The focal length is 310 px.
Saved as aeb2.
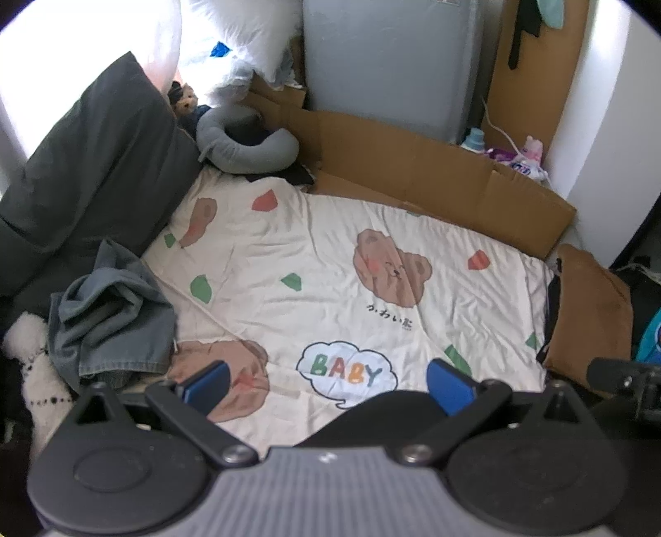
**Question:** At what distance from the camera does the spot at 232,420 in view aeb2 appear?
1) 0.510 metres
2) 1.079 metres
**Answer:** 1

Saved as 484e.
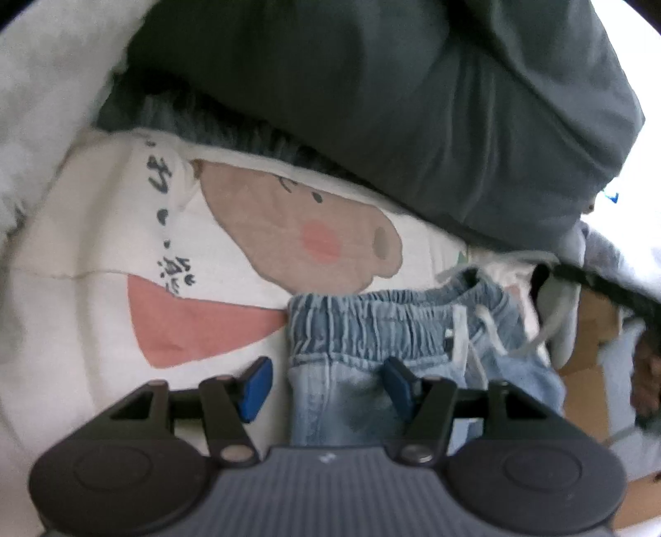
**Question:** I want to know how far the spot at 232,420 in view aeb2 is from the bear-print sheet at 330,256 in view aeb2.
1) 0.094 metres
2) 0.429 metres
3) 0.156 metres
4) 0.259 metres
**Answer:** 2

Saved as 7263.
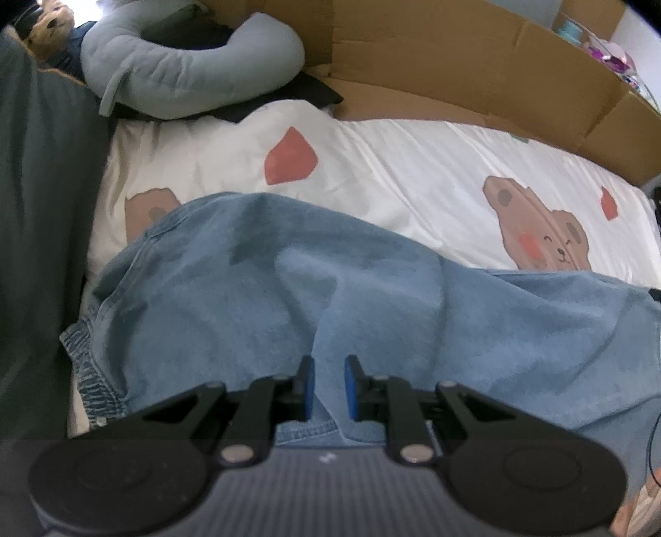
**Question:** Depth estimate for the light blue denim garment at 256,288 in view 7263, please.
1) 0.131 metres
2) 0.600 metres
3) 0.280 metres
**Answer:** 3

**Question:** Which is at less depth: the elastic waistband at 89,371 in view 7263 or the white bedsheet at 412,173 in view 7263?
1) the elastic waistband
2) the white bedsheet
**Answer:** 1

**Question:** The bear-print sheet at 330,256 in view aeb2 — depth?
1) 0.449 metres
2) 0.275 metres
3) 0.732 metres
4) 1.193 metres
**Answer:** 3

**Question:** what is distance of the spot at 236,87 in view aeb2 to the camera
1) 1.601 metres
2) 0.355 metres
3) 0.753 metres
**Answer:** 3

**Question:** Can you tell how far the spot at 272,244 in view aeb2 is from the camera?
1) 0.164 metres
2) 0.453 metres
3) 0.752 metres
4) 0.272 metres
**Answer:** 3

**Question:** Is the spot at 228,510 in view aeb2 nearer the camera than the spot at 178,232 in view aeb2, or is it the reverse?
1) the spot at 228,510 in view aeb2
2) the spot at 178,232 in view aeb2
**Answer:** 1

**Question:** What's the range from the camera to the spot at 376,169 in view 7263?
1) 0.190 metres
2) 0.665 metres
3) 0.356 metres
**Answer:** 3

